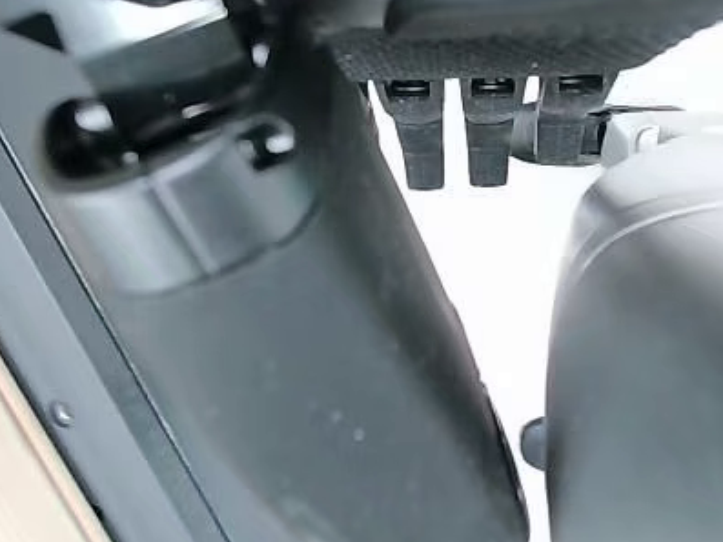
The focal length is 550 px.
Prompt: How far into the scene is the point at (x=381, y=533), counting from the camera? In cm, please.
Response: ~9.2cm

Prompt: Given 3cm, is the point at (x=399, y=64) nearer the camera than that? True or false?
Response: false

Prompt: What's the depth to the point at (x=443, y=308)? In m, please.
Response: ~0.089m

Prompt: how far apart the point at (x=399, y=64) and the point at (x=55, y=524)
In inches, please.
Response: ~10.2in

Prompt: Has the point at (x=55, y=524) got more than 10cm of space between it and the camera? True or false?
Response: true

